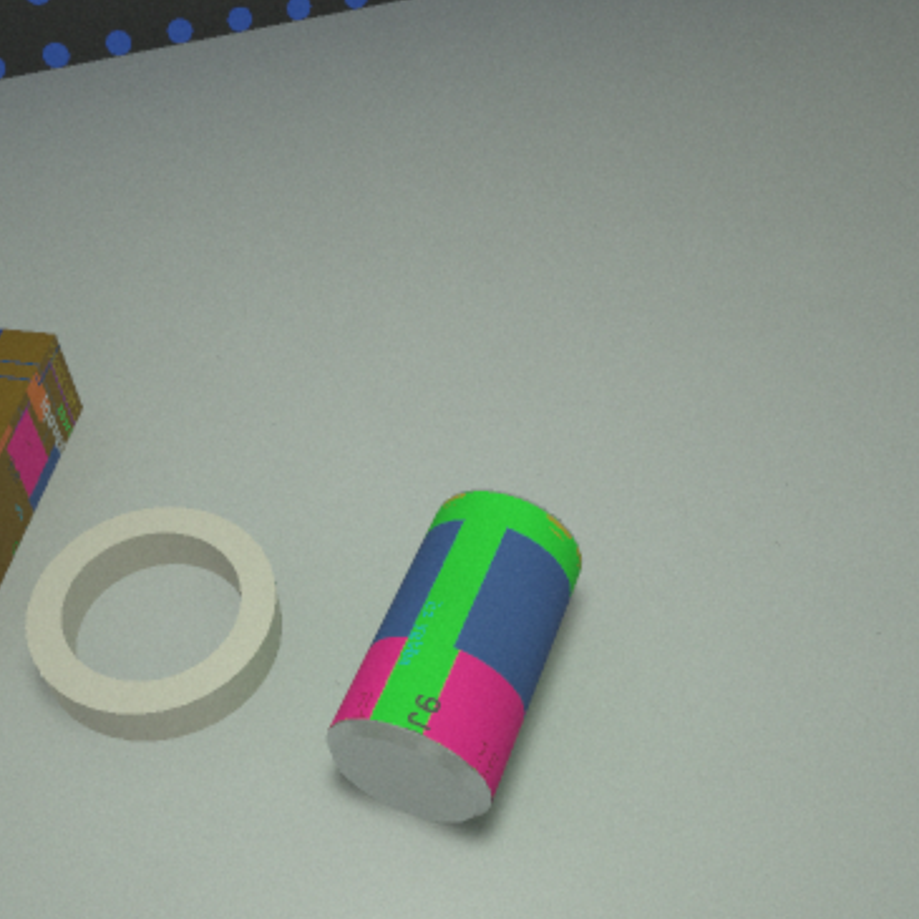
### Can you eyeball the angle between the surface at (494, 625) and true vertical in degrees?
65

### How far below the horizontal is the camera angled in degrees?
49

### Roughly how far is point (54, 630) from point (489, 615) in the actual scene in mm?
185

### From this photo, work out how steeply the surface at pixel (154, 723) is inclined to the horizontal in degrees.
89

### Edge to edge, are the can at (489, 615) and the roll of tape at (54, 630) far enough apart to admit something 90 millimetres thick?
Nope

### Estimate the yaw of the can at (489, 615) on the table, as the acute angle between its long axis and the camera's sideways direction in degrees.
69

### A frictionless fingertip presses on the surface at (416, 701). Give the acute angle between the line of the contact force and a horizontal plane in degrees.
89

